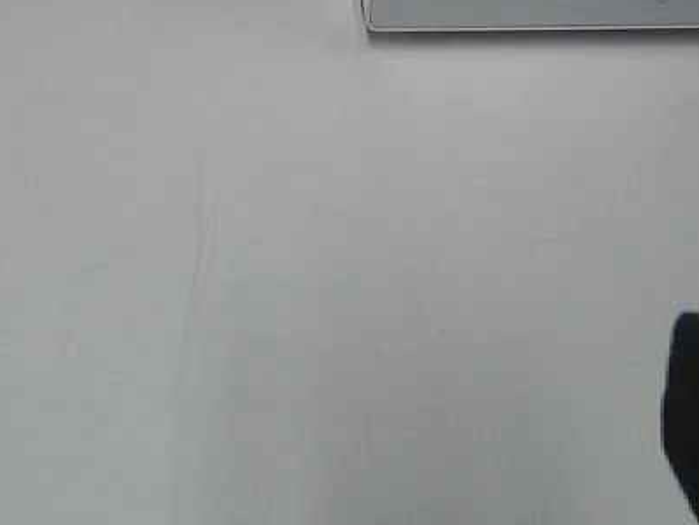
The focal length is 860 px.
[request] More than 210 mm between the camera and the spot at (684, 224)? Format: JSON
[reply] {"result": true}
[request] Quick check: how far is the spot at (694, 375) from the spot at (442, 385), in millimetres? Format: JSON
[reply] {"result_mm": 288}
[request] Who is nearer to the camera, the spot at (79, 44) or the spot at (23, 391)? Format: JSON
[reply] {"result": "spot at (23, 391)"}
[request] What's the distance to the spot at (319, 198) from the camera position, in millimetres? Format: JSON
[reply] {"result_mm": 462}
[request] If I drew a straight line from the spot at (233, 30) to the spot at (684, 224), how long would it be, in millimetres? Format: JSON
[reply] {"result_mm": 290}
